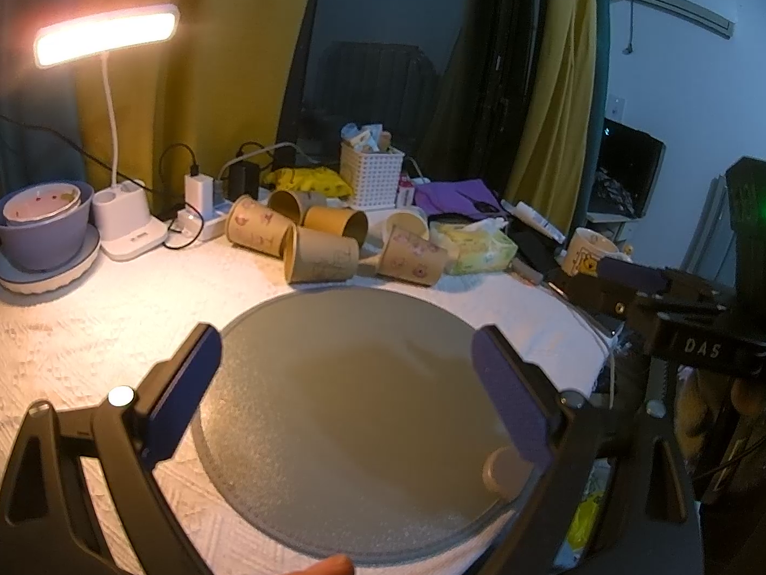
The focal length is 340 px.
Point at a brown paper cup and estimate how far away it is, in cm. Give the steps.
Pixel: (314, 256)
Edge pixels: (321, 232), (321, 282)
Size in the image = 282 - 232 = 50 px
Physical size ~ 6.2 cm
Depth = focal length * physical size / size in the image = 340 * 6.2 / 50 = 42.2 cm
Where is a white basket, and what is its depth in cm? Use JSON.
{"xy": [371, 175], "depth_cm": 63.4}
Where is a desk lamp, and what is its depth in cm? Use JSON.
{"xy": [127, 227], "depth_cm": 42.4}
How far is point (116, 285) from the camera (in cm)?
34.6
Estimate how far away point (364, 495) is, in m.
0.19
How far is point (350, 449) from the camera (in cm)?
22.9
